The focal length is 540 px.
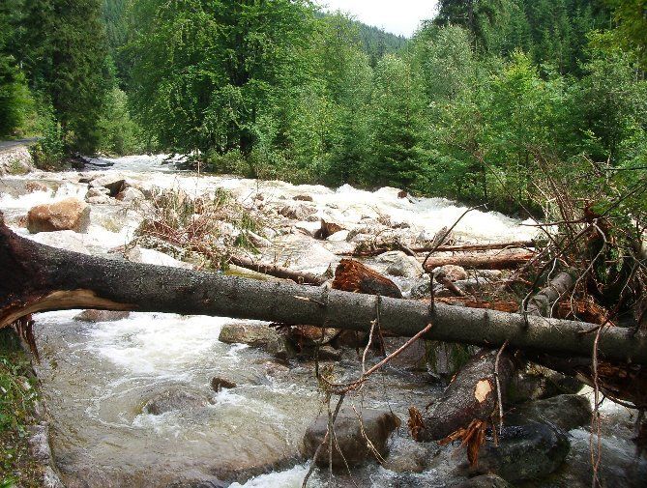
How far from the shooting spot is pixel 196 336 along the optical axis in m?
6.46

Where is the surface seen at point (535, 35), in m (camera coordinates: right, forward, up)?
(22.51, 56.88, 22.20)

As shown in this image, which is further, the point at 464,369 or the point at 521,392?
the point at 521,392

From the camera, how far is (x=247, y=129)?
25828mm

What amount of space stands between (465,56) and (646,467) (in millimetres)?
33168

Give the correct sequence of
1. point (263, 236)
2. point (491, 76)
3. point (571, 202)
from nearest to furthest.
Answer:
point (571, 202)
point (263, 236)
point (491, 76)

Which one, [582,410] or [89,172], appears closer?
[582,410]

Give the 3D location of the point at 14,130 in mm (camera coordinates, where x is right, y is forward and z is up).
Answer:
(-14979, 25984, 5494)

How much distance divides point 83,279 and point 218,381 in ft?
7.48

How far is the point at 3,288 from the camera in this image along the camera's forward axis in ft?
9.80

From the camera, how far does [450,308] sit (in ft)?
12.2

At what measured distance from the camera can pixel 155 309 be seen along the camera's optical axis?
3285mm

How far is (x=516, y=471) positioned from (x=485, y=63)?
31812 millimetres

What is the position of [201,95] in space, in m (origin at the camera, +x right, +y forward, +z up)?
(-6.17, 27.09, 7.54)

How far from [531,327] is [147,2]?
30619 mm

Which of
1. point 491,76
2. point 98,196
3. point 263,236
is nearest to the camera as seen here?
point 263,236

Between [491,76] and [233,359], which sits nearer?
[233,359]

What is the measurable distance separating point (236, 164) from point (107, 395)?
19.3 m

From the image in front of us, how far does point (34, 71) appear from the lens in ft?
100

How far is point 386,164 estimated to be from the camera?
19.8 metres

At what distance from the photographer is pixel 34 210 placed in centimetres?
1021

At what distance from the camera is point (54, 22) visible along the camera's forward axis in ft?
95.9

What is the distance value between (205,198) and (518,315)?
784 centimetres
